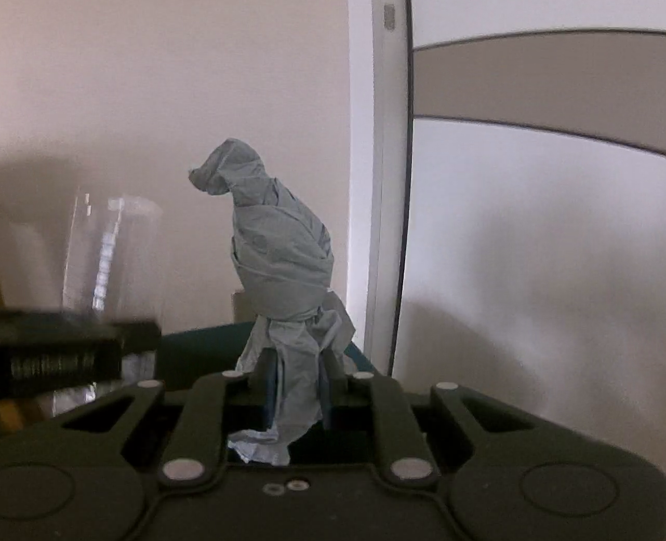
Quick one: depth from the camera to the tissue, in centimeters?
12.2 centimeters.
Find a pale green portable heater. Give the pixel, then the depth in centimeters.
I can't answer that: there isn't a pale green portable heater in the photo.
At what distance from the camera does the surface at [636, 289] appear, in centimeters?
23.9 centimeters.
